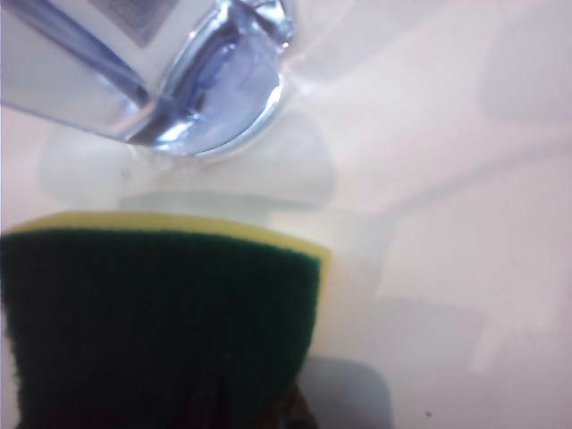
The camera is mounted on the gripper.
How far does the surface at 527,340 lie from the point of view of this shot?
Answer: Around 3 inches.
Estimate depth: the surface at 407,67.
Answer: Around 3 inches.
Give me the range from the camera to the surface at 330,332.
Answer: Around 4 inches.
How much distance separates the camera from the surface at 29,276?
Answer: Around 4 inches.
the depth at the surface at 162,253?
Answer: Around 4 inches.
What's the distance between the surface at 29,276 and the surface at 330,332?
Answer: Around 3 inches.
Camera-to-surface at 438,274 range?
Answer: Around 3 inches.
